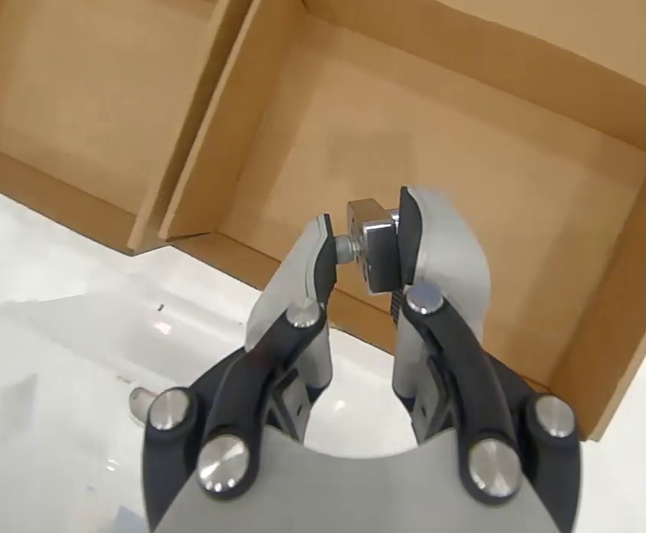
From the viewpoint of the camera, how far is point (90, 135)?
33.8cm

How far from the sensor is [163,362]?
1.191 feet

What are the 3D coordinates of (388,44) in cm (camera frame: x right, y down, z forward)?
(5.4, -17.6, 26.6)

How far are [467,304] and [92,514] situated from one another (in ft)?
1.429

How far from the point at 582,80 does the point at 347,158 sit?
6.70 inches

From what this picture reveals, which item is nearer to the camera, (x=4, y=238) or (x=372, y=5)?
(x=372, y=5)

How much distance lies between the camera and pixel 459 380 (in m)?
0.073

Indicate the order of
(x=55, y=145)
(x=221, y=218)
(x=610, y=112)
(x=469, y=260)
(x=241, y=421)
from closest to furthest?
1. (x=241, y=421)
2. (x=469, y=260)
3. (x=610, y=112)
4. (x=221, y=218)
5. (x=55, y=145)

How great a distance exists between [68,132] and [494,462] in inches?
16.50

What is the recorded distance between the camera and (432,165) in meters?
0.277

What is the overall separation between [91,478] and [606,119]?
1.849ft

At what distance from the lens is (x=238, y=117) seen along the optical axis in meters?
0.267

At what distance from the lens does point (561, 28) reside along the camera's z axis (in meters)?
0.190

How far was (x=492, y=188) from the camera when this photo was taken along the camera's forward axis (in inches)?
10.68

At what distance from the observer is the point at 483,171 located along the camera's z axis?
270 millimetres

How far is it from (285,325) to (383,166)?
224 millimetres

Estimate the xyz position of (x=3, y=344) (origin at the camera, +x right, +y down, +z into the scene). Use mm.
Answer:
(-229, 57, 278)

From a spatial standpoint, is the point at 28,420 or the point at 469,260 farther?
the point at 28,420

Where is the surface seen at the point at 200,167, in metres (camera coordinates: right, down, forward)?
(-0.083, -0.070, 0.257)

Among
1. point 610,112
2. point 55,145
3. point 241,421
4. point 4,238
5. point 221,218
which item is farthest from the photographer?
point 4,238

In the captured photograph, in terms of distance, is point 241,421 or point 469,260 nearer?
point 241,421

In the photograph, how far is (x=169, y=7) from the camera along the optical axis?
0.996ft

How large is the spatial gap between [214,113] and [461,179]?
19.0 centimetres
